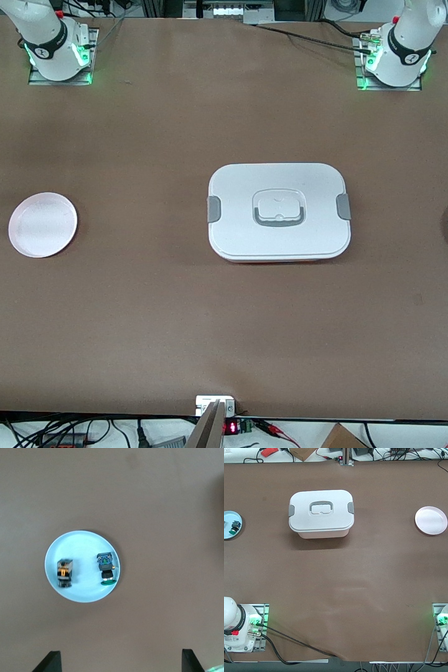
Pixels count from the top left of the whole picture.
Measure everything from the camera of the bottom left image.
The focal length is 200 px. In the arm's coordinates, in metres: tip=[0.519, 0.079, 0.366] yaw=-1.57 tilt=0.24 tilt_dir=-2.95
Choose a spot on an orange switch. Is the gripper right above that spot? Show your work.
Orange switch: pixel (64, 573)
Spot straight below the gripper: (124, 553)
Error right in the image ≈ -0.145 m
Error up in the image ≈ -0.035 m
Image right, in the arm's axes = (cos(yaw), sin(yaw)) = (cos(-1.57), sin(-1.57)) = (0.001, -1.000)
Image up, in the arm's axes = (-sin(yaw), cos(yaw)) = (1.000, 0.001)
Move = error right × image right + error up × image up = -0.145 × (0.001, -1.000) + (-0.035) × (1.000, 0.001) = (-0.035, 0.145) m
Target = tip + move = (0.519, 0.079) + (-0.035, 0.145) = (0.484, 0.224) m
Distance to move = √((-0.035)² + 0.145²) = 0.149 m
Lined up (within 0.02 m)? 0.149 ≥ 0.02, so no
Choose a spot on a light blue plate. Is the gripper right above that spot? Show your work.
Light blue plate: pixel (81, 543)
Spot straight below the gripper: (124, 553)
Error right in the image ≈ -0.104 m
Error up in the image ≈ 0.031 m
Image right, in the arm's axes = (cos(yaw), sin(yaw)) = (cos(-1.57), sin(-1.57)) = (0.001, -1.000)
Image up, in the arm's axes = (-sin(yaw), cos(yaw)) = (1.000, 0.001)
Move = error right × image right + error up × image up = -0.104 × (0.001, -1.000) + 0.031 × (1.000, 0.001) = (0.031, 0.104) m
Target = tip + move = (0.519, 0.079) + (0.031, 0.104) = (0.550, 0.183) m
Distance to move = √(0.031² + 0.104²) = 0.109 m
Lined up (within 0.02 m)? 0.109 ≥ 0.02, so no
